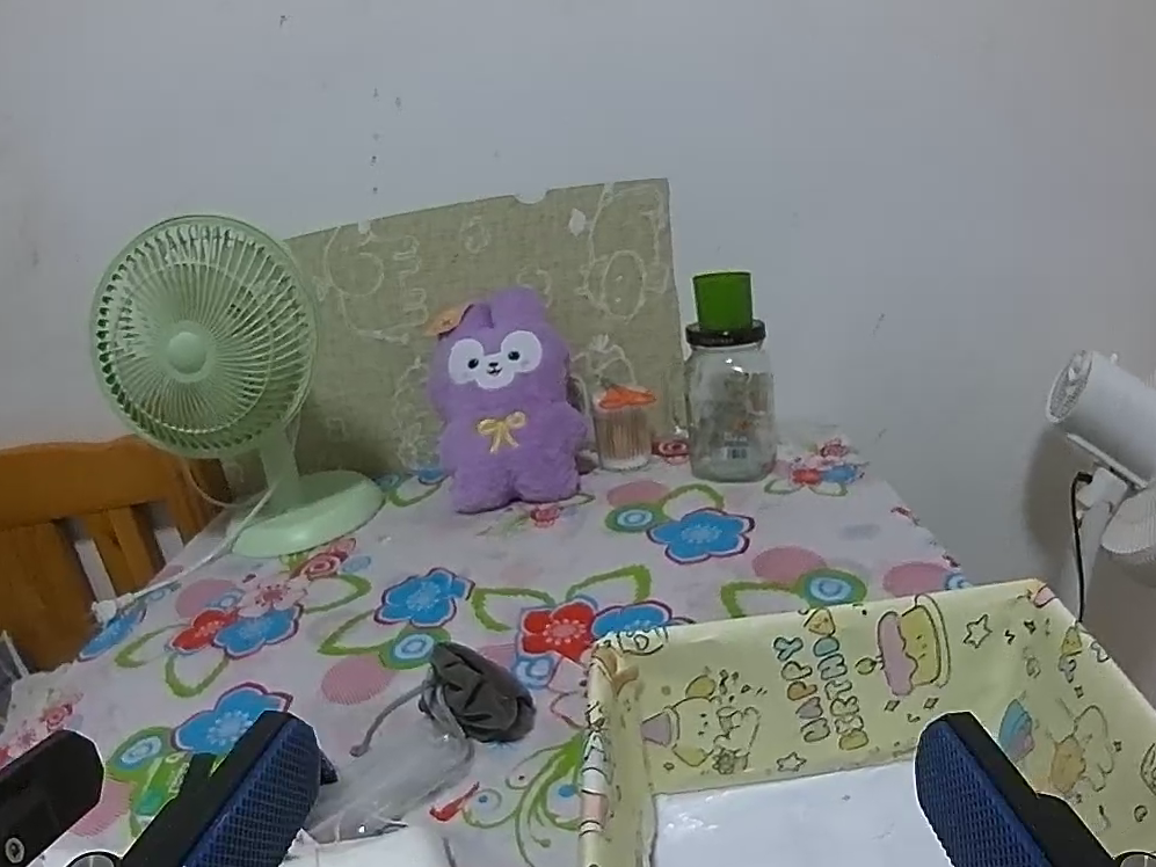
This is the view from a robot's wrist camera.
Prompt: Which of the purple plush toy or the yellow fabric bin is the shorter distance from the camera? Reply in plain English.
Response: I'd say the yellow fabric bin.

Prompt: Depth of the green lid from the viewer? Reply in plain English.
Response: It's about 0.597 m away.

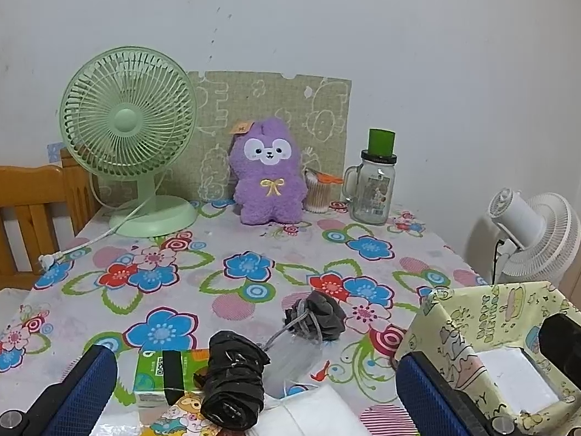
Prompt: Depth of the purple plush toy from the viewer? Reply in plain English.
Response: It's about 0.623 m away.

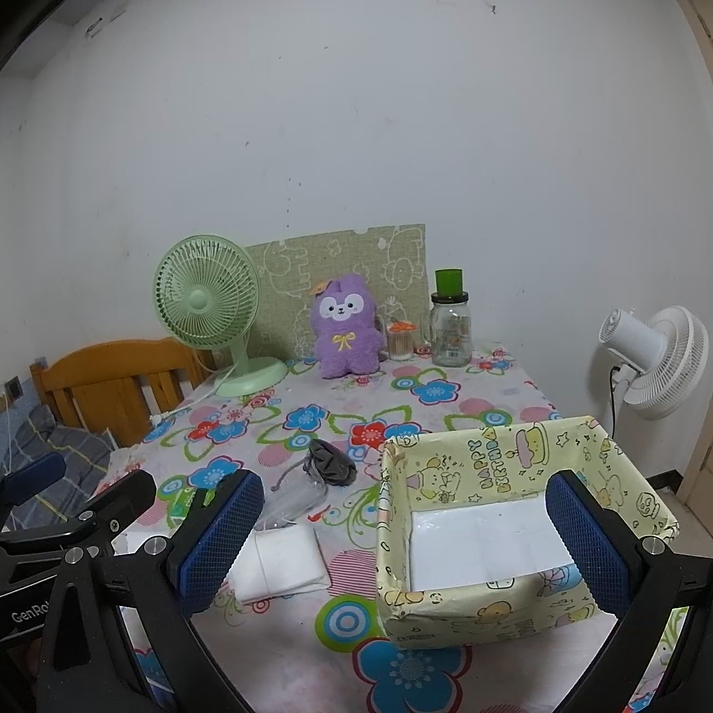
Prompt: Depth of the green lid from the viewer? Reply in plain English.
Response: It's about 0.610 m away.

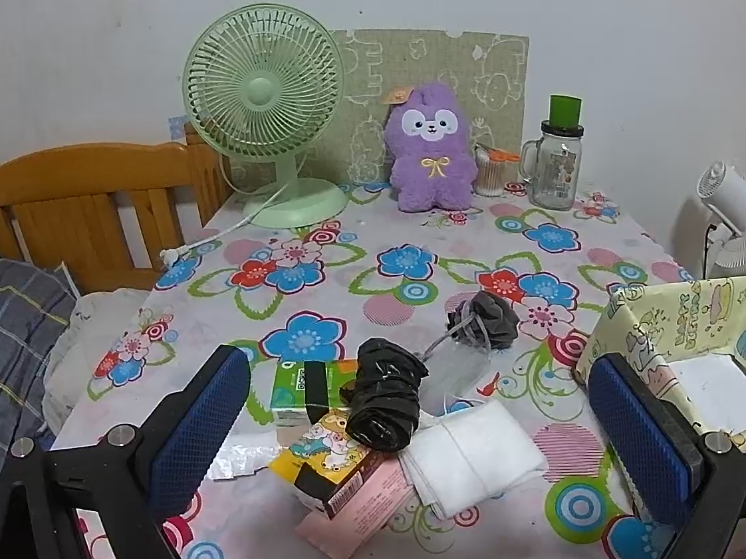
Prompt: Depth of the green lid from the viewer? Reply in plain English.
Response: It's about 0.602 m away.

